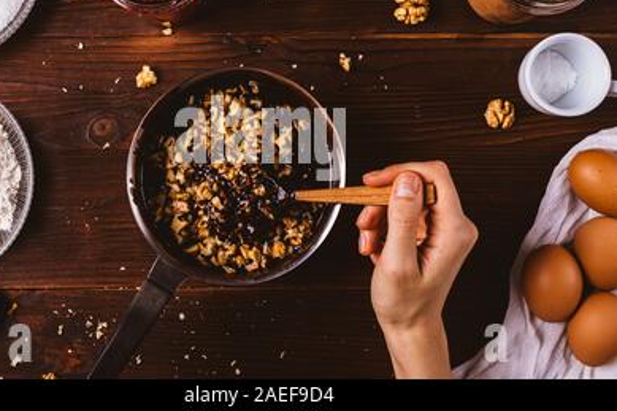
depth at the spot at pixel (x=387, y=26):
36 inches
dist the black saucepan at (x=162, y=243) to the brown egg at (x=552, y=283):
11 inches
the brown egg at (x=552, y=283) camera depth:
34 inches
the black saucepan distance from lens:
33 inches
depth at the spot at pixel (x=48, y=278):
35 inches
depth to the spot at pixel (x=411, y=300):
33 inches
